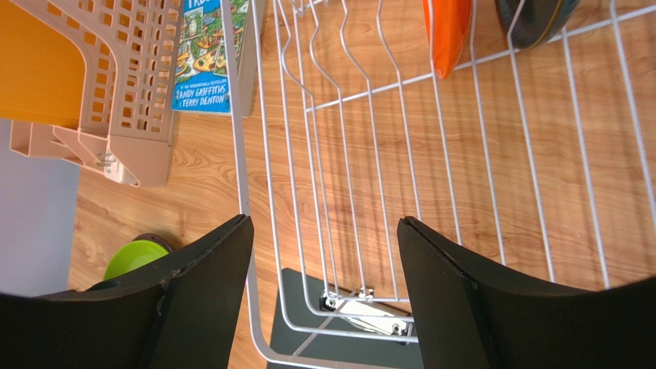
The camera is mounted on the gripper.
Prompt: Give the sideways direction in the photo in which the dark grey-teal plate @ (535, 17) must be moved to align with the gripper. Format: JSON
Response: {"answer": "left"}

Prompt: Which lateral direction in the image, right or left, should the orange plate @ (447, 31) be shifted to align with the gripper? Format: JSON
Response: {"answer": "left"}

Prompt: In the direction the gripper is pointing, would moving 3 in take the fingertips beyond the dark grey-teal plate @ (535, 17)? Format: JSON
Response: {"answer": false}

